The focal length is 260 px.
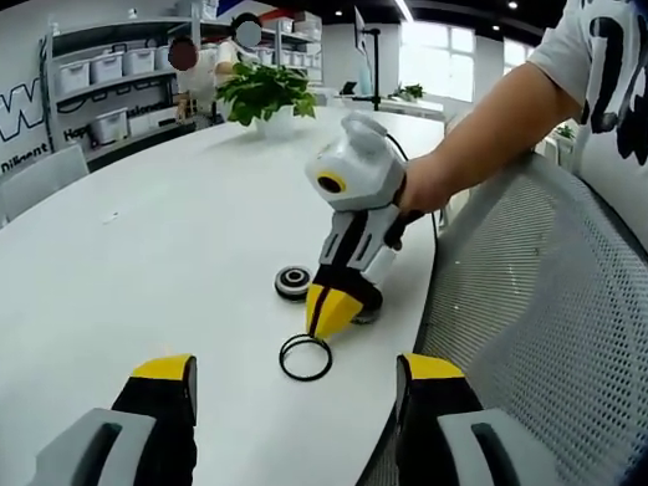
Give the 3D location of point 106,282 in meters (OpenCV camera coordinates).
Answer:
(-0.305, 0.059, 0.276)

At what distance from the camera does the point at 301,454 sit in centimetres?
14.7

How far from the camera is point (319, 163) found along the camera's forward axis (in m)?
0.22

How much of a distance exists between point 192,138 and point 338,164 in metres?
1.10

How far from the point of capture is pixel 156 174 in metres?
0.64

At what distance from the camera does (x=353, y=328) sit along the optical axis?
0.25 meters

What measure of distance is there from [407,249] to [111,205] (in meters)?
0.65

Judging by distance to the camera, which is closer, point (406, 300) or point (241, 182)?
point (406, 300)

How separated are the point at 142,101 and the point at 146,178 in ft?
7.98

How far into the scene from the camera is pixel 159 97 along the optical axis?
2.24m

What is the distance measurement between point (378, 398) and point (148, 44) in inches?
131.25

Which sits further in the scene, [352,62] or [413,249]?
[352,62]

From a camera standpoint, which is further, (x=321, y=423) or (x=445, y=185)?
(x=445, y=185)

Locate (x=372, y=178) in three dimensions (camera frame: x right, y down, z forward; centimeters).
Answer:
(4.0, -5.3, 20.9)

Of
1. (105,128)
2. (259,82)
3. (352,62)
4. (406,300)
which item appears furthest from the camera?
(352,62)

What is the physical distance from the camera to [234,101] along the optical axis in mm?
800

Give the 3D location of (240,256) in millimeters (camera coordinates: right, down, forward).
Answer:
(-111, 18, 339)

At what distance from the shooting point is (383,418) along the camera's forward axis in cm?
17.3

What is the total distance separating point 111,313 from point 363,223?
316mm

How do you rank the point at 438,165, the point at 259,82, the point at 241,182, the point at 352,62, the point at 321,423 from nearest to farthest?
the point at 321,423, the point at 438,165, the point at 241,182, the point at 259,82, the point at 352,62

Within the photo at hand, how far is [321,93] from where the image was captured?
2251 mm

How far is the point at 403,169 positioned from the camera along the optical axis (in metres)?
0.23

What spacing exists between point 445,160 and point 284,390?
0.27 m
